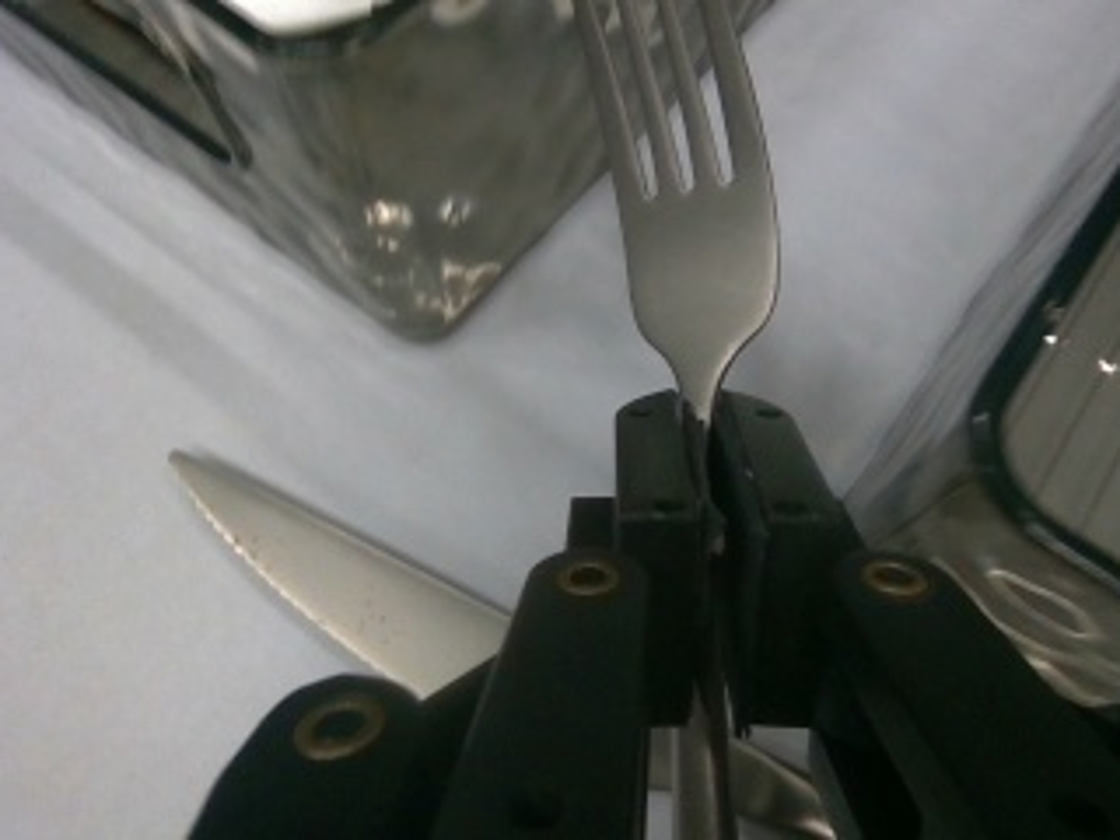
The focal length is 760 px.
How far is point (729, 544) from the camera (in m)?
0.085
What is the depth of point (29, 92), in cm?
18.3
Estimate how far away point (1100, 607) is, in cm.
7.1
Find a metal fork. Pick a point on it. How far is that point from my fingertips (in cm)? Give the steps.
Where the fingertips would meet: at (681, 477), depth ≈ 11.2 cm
Metal fork: at (701, 218), depth ≈ 10.3 cm
Forward = object depth − fingertip depth = 10.3 − 11.2 = -0.9 cm
Right of the fingertips ≈ 0.2 cm
Down from the fingertips ≈ -3.6 cm
Straight-line distance = √(forward² + right² + down²) = √((-0.9)² + 0.2² + (-3.6)²) = 3.7 cm
